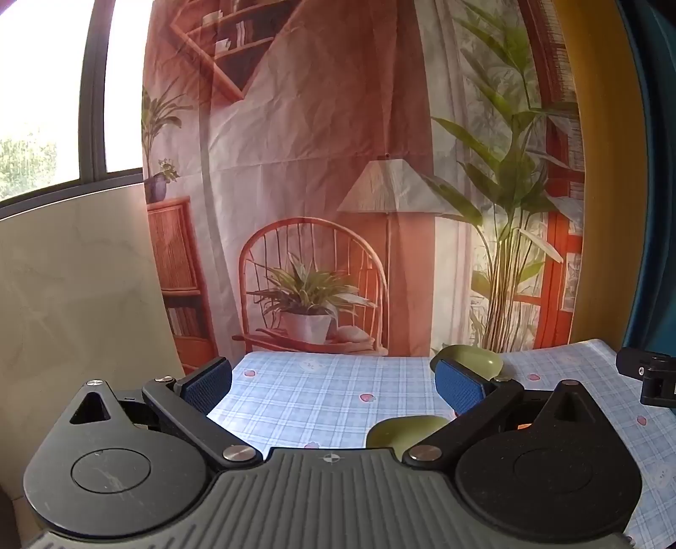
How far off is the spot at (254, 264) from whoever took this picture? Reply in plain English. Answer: Approximately 80.4 centimetres.
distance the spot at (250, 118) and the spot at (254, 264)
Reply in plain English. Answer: Around 36.8 centimetres.
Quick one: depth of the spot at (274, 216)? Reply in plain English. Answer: It's 74.3 centimetres away.
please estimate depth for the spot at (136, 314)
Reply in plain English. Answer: The camera is 97.6 centimetres from the spot at (136, 314).
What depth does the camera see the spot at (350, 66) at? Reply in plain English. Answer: 57.6 centimetres from the camera.
